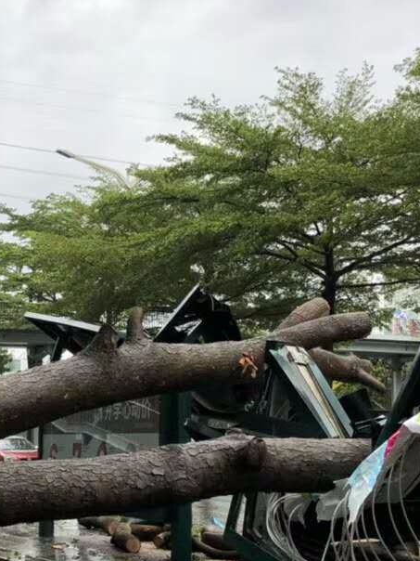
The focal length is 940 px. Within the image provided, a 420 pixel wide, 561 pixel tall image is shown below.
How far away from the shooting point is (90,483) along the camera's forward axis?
4.58m

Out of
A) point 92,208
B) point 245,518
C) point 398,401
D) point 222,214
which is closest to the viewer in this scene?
point 398,401

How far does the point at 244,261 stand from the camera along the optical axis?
25.5 m

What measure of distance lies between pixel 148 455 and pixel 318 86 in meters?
22.6

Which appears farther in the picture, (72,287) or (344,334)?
(72,287)

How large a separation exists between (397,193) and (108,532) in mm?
14396

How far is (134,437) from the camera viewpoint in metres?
9.85

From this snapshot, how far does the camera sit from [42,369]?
5.19m

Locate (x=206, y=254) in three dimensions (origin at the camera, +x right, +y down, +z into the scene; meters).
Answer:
(-0.12, -0.68, 25.51)

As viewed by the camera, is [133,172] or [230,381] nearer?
[230,381]

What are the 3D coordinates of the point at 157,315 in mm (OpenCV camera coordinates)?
(-1808, 1193, 31958)

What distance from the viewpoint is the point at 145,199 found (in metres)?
26.7

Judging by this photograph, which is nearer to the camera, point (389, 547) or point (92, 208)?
point (389, 547)

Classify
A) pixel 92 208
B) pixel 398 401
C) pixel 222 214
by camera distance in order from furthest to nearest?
1. pixel 92 208
2. pixel 222 214
3. pixel 398 401

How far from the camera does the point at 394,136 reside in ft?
74.3

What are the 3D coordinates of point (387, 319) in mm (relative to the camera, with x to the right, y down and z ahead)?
(5764, 1310, 31497)

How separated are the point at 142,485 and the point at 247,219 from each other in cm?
1957

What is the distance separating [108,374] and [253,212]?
19539 mm

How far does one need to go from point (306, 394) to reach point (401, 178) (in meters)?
16.0

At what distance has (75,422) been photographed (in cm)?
1082

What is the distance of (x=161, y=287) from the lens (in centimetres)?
2647

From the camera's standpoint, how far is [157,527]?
1031 centimetres

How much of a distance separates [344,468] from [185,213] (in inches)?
810
